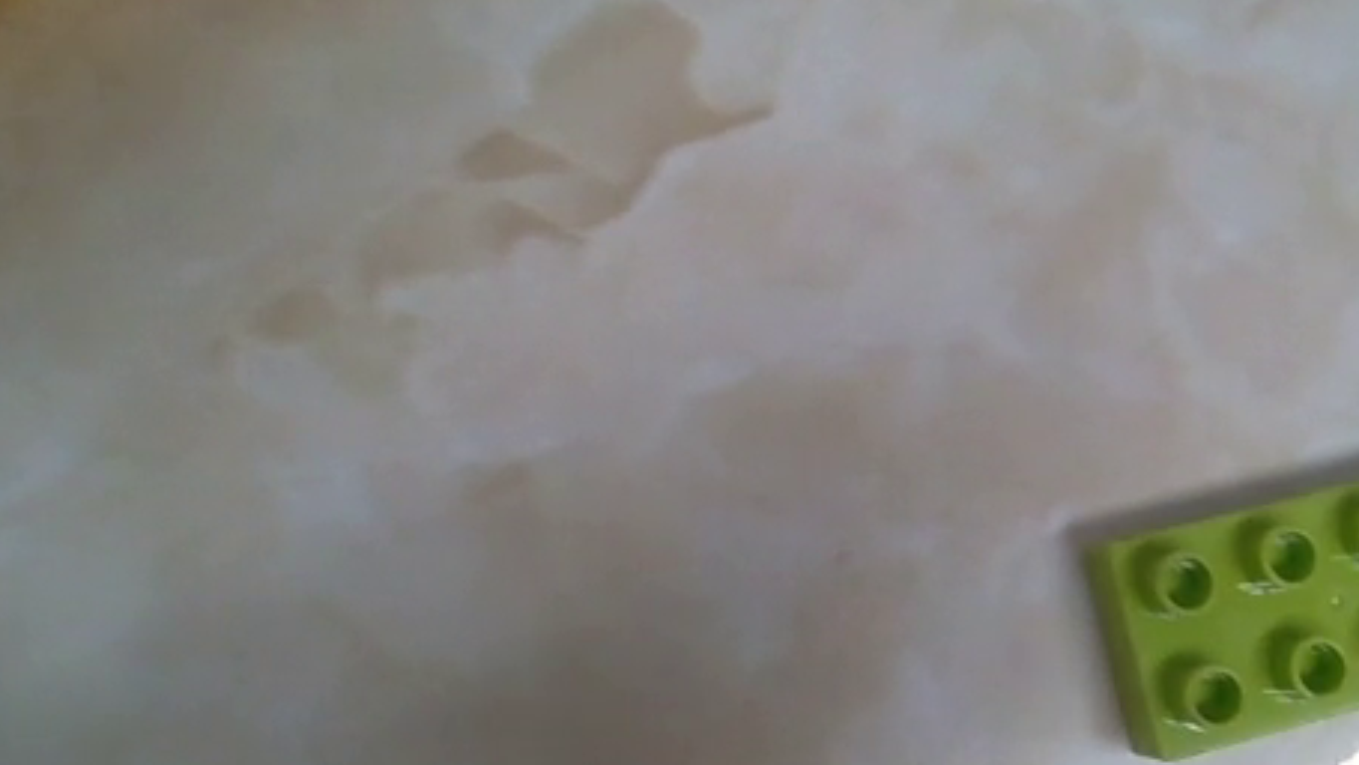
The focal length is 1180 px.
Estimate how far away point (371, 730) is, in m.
0.16
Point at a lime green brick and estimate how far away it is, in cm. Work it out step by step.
Location: (1321, 599)
Edge pixels: (1293, 495), (1346, 709)
Span in pixels = √((1346 − 1293)² + (709 − 495)²) = 220 px
Physical span ≈ 3.1 cm
Distance from the camera = focal length × physical span / span in pixels = 1180 × 3.1 / 220 = 16.6 cm
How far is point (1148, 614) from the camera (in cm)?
16.4
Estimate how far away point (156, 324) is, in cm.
16.0
